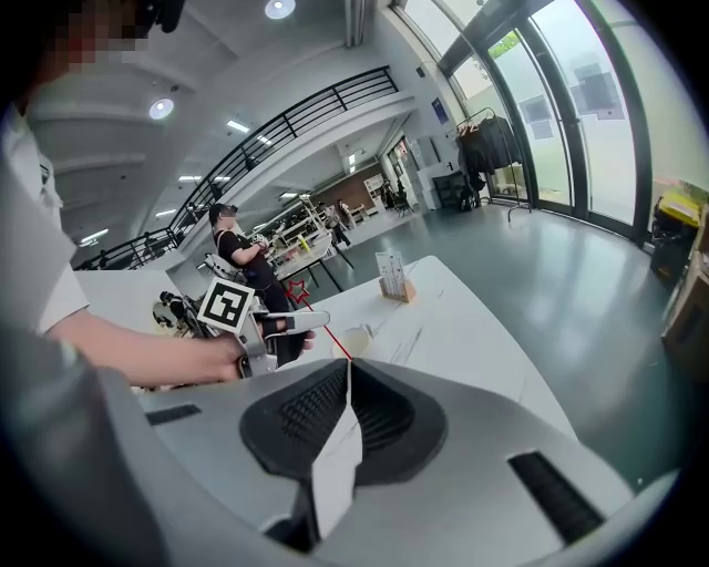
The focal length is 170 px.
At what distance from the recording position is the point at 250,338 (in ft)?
0.657

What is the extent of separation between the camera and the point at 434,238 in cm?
256.3

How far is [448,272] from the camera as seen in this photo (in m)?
0.489

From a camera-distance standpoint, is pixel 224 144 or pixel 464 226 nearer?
pixel 464 226

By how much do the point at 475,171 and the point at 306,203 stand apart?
12.028 feet

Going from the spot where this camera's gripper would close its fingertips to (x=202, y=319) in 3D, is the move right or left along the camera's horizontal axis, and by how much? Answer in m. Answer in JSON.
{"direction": "left", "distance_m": 0.200}

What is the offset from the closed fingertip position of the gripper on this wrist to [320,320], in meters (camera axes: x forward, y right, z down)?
(0.164, -0.046, 0.015)

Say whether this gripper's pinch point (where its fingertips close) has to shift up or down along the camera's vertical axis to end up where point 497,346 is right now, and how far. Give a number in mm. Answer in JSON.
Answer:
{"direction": "down", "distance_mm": 70}

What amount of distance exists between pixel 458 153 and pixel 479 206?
1.098 meters

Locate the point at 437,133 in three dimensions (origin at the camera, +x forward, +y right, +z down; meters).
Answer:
(2.607, 1.764, -3.058)

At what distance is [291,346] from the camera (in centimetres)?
27.1

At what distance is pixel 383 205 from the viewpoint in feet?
18.867

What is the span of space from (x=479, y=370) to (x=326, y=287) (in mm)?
2753

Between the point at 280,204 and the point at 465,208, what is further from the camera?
the point at 280,204

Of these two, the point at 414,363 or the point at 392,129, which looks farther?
the point at 392,129

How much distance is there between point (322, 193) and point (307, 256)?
4.590 m

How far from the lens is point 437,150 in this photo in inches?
117.40

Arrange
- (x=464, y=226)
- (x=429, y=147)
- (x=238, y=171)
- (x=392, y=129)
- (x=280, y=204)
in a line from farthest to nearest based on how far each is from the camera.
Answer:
(x=280, y=204) → (x=392, y=129) → (x=238, y=171) → (x=429, y=147) → (x=464, y=226)

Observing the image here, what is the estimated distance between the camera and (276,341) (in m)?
0.248

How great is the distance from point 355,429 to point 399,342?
207 mm

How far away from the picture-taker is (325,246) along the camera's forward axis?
190.1 centimetres

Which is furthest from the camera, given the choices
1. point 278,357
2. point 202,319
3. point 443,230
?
point 443,230

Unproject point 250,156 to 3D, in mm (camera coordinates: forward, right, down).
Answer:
(3358, -2627, -3189)

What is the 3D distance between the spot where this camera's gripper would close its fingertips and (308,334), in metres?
0.192

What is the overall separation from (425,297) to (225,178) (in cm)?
576.5

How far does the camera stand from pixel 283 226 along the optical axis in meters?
4.166

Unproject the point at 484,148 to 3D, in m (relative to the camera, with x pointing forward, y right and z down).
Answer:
(1.585, 1.818, -1.802)
